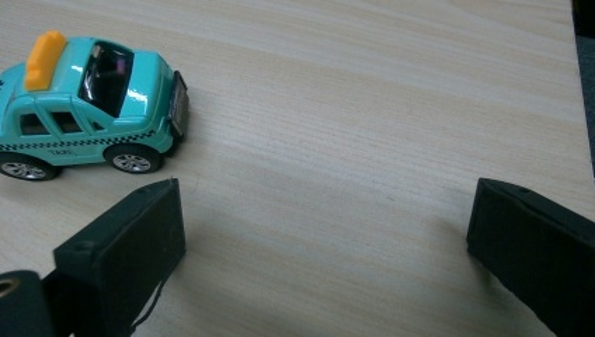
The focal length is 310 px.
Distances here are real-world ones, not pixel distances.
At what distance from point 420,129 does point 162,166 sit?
9.8cm

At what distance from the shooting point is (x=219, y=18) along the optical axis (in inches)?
5.92

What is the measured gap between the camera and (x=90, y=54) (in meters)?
0.091

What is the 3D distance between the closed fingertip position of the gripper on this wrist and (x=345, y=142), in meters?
0.019

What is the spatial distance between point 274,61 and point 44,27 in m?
0.118

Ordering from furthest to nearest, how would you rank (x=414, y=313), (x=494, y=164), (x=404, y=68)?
1. (x=404, y=68)
2. (x=494, y=164)
3. (x=414, y=313)

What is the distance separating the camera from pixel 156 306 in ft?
0.293

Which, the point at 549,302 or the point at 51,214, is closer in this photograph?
the point at 549,302

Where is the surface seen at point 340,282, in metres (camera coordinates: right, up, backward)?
(0.013, -0.035, -0.092)

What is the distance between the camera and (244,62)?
13.6 centimetres

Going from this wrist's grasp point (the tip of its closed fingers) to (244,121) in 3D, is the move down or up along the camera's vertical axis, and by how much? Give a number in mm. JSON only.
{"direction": "up", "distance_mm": 25}

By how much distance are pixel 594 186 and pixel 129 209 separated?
0.474 ft

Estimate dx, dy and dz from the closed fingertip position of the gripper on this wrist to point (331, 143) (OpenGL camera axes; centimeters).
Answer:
(0.4, 1.6, -0.3)

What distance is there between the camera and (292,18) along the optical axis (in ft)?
0.490

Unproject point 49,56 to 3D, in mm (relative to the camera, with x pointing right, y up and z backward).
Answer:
(-70, 32, -86)

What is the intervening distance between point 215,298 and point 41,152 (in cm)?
7.2

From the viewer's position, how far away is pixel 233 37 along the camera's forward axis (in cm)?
14.4

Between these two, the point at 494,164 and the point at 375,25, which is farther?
the point at 375,25

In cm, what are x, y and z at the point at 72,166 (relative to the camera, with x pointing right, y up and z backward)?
(-8.3, 0.1, -11.1)

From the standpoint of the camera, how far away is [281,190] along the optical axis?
4.19 inches

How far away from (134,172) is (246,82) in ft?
0.187

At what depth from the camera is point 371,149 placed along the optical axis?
114mm

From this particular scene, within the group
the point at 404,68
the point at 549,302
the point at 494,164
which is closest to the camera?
the point at 549,302

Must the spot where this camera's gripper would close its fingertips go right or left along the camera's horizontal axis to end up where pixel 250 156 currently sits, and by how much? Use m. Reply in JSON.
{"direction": "left", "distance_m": 0.026}

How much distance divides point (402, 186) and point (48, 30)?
0.180 metres

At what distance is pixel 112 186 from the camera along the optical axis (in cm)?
10.8

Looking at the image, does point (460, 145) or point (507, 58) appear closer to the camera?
point (460, 145)
